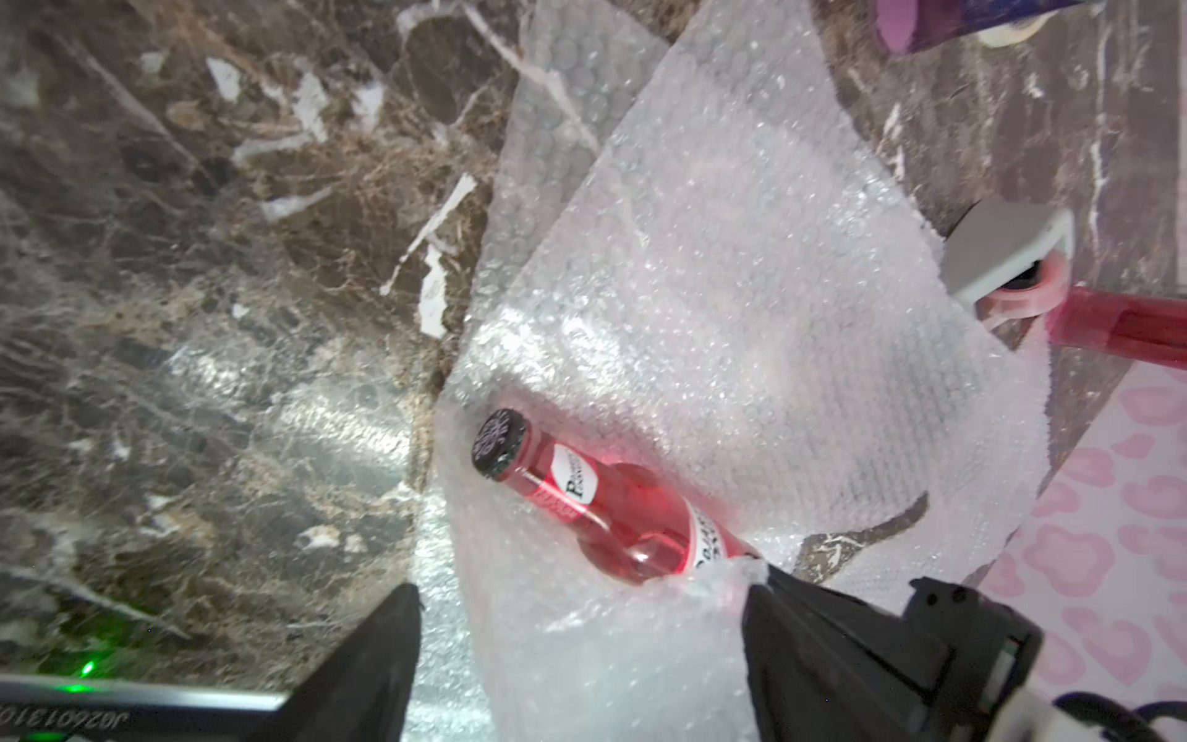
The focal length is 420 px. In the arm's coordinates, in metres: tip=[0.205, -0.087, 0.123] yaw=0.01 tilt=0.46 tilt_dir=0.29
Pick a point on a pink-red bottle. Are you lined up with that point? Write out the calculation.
Pink-red bottle: pixel (645, 537)
Spot straight below the gripper: (483, 424)
Offset right in the picture ≈ 0.064 m
Offset up in the picture ≈ -0.056 m
Picture right, in the arm's axes = (cos(yaw), sin(yaw)) = (cos(0.01), sin(0.01)) = (1.000, 0.010)
Picture up, in the arm's axes = (-sin(yaw), cos(yaw)) = (-0.010, 1.000)
Move = offset right * picture right + offset up * picture up = 0.064 * (1.000, 0.010) + (-0.056) * (-0.010, 1.000) = (0.065, -0.055) m
Goal = tip + move = (0.205, -0.087) + (0.065, -0.055) = (0.270, -0.142) m
Length of the move = sqrt(0.065^2 + (-0.055)^2) = 0.085 m
Lined up (within 0.02 m)? 0.085 >= 0.02, so no
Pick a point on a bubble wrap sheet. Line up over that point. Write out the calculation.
Bubble wrap sheet: pixel (727, 328)
Spot straight below the gripper: (483, 424)
Offset right in the picture ≈ 0.147 m
Offset up in the picture ≈ 0.019 m
Picture right, in the arm's axes = (cos(yaw), sin(yaw)) = (cos(0.01), sin(0.01)) = (1.000, 0.010)
Picture up, in the arm's axes = (-sin(yaw), cos(yaw)) = (-0.010, 1.000)
Move = offset right * picture right + offset up * picture up = 0.147 * (1.000, 0.010) + 0.019 * (-0.010, 1.000) = (0.147, 0.020) m
Goal = tip + move = (0.205, -0.087) + (0.147, 0.020) = (0.352, -0.067) m
Length of the move = sqrt(0.147^2 + 0.020^2) = 0.148 m
Lined up to begin with (within 0.02 m)? 0.148 >= 0.02, so no
